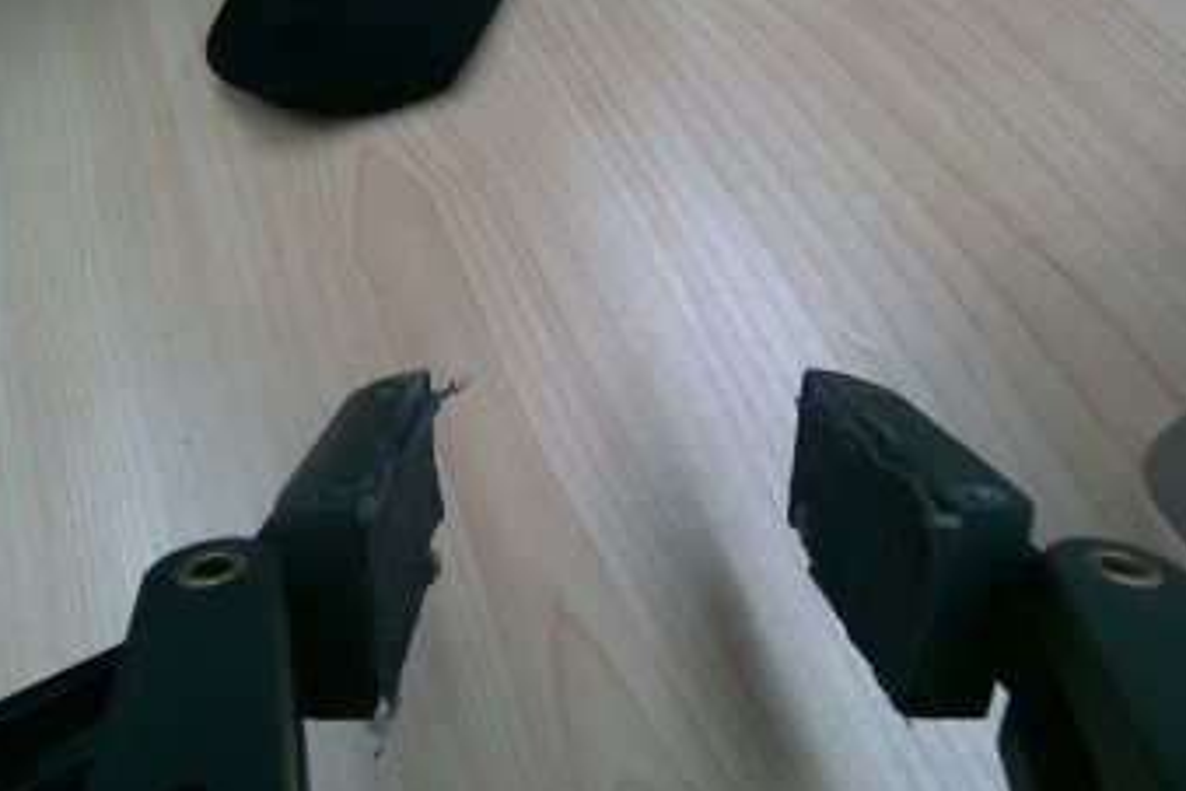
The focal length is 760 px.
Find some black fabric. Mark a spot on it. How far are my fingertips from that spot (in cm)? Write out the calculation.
Where the fingertips would meet: pixel (614, 432), depth ≈ 11.2 cm
Black fabric: pixel (341, 43), depth ≈ 20.0 cm
Ahead = object depth − fingertip depth = 20.0 − 11.2 = 8.8 cm
Right of the fingertips ≈ -6.5 cm
Down from the fingertips ≈ -9.8 cm
Straight-line distance = √(ahead² + right² + down²) = √(8.8² + (-6.5)² + (-9.8)²) = 14.7 cm
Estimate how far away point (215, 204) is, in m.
0.20
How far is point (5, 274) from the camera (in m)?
0.20
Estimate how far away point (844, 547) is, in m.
0.09
